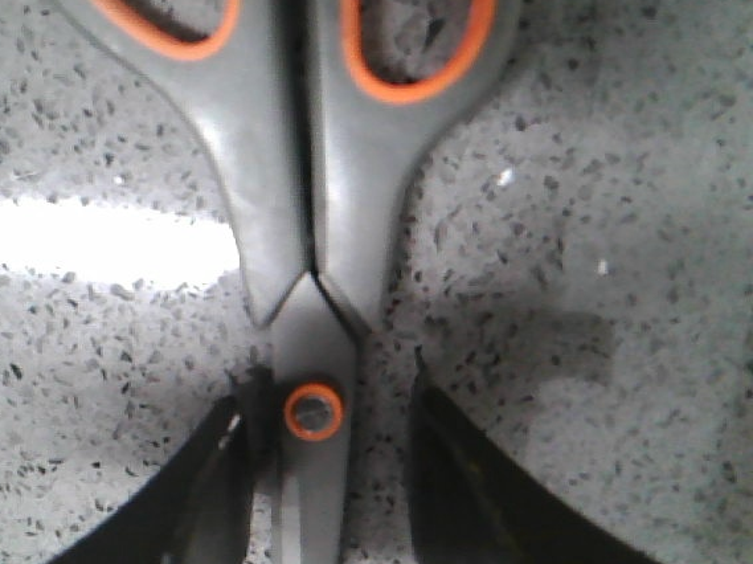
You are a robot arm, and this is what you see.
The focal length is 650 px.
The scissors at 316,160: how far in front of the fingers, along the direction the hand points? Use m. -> Approximately 0.006 meters.
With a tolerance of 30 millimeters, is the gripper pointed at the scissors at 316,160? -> No.
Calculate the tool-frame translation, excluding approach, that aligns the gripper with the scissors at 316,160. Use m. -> 0.003 meters left; 0.050 meters up.
